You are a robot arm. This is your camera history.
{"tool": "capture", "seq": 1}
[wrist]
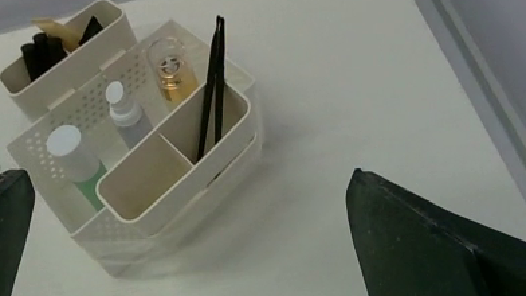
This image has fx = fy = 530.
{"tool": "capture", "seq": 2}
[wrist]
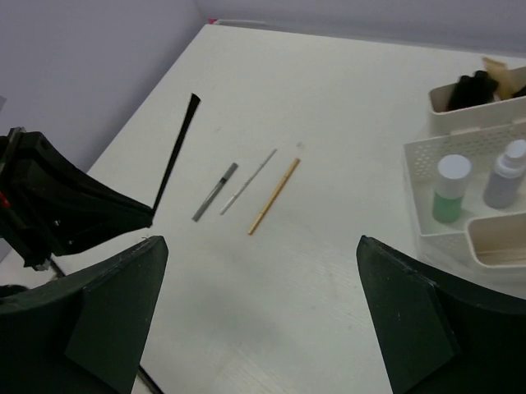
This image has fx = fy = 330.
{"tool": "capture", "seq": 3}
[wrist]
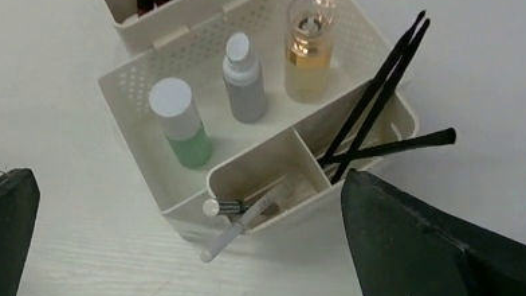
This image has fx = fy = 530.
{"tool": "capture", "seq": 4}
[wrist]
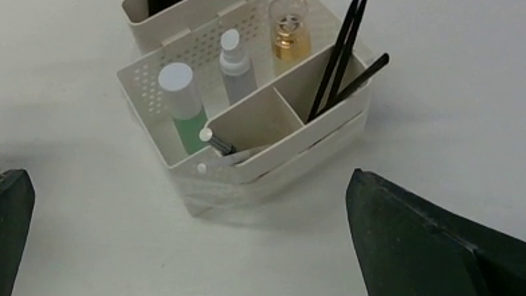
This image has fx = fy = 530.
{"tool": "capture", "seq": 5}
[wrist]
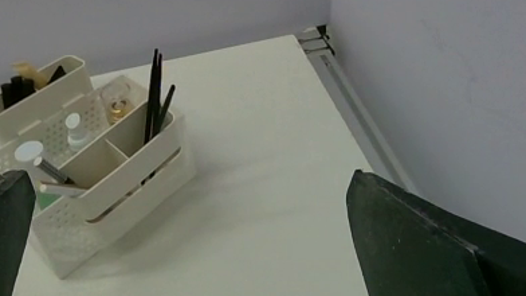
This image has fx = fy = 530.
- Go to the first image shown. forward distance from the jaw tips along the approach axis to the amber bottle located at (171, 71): 25.3 cm
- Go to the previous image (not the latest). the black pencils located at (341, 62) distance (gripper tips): 27.6 cm
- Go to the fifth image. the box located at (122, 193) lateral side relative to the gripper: Left
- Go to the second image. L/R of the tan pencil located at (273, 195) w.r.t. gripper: Right
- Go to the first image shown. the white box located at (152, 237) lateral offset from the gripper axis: 2.6 cm to the left
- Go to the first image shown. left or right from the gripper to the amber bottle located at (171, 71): Left
